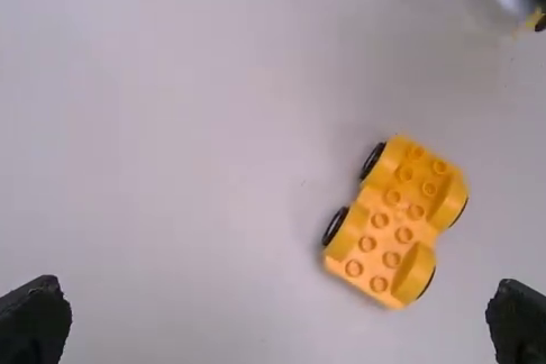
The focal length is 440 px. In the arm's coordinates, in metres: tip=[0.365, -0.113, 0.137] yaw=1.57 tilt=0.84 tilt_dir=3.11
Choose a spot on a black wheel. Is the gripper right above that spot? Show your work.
Black wheel: at (340, 215)
Going straight down, the gripper lands at: (268, 313)
Offset right in the picture ≈ 0.042 m
Offset up in the picture ≈ 0.054 m
Picture right, in the arm's axes = (cos(yaw), sin(yaw)) = (cos(1.57), sin(1.57)) = (0.001, 1.000)
Picture up, in the arm's axes = (-sin(yaw), cos(yaw)) = (-1.000, 0.001)
Move = offset right * picture right + offset up * picture up = 0.042 * (0.001, 1.000) + 0.054 * (-1.000, 0.001) = (-0.054, 0.042) m
New position = tip + move = (0.365, -0.113) + (-0.054, 0.042) = (0.311, -0.071) m
Distance to move = sqrt((-0.054)^2 + 0.042^2) = 0.068 m
Lined up (within 0.02 m)? 0.068 >= 0.02, so no
